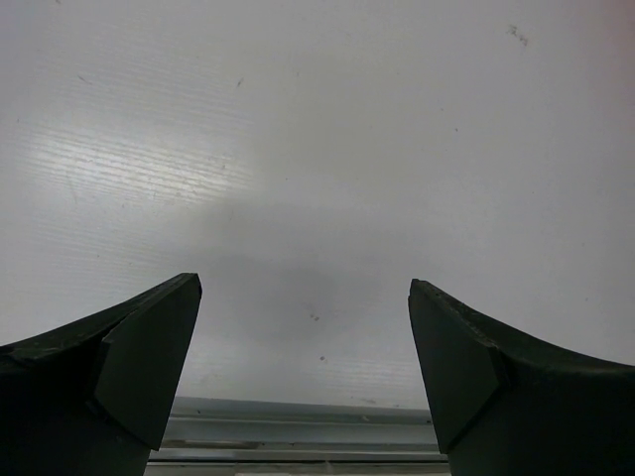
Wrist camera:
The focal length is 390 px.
- camera distance difference the spot at pixel <463, 268> vs the spot at pixel <64, 278> (inches): 3.3
- depth of the metal rail seen at <298, 413> (inches): 14.3
- the spot at pixel <570, 123> depth (inches): 15.8
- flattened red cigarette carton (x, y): No flattened red cigarette carton in this image
